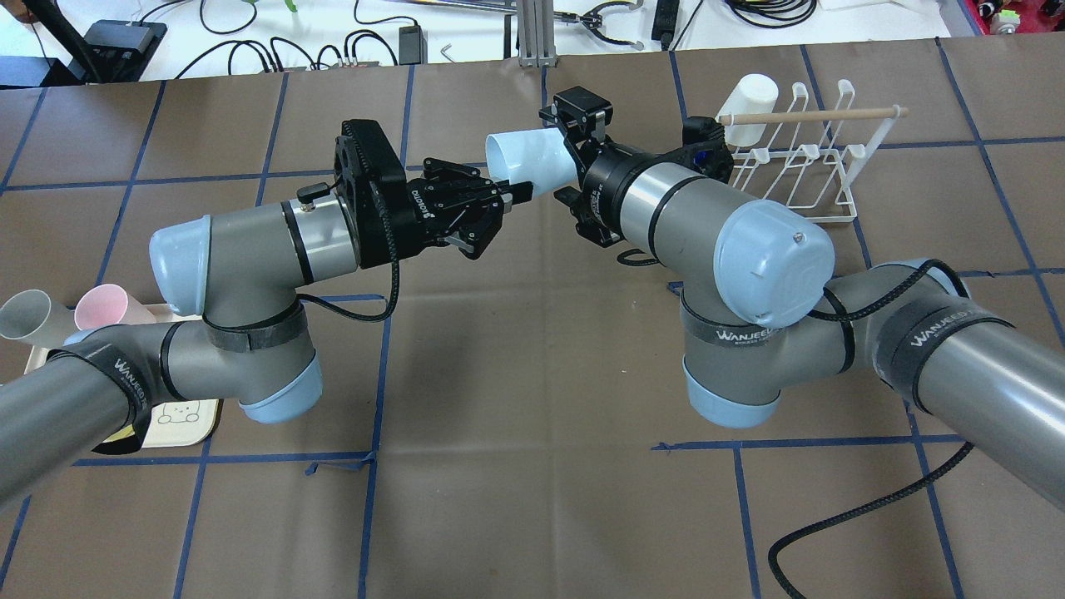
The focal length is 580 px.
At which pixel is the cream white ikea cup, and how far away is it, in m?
(755, 93), 0.817 m
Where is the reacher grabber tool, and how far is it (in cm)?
(591, 17), 121.0 cm
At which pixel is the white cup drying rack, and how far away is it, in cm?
(840, 176), 92.3 cm
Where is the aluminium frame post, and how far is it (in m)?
(537, 50), 1.036 m
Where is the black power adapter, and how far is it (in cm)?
(665, 17), 119.1 cm
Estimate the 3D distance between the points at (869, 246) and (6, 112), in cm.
155.4
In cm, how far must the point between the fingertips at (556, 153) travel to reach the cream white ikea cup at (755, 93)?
37.2
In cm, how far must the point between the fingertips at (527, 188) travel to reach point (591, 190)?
11.1
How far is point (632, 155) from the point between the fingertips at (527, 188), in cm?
14.2
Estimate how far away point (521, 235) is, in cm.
92.9
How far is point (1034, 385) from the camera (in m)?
0.33
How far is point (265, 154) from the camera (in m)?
1.03
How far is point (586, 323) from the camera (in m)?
0.86
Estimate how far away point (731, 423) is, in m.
0.47
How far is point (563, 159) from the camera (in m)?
0.60
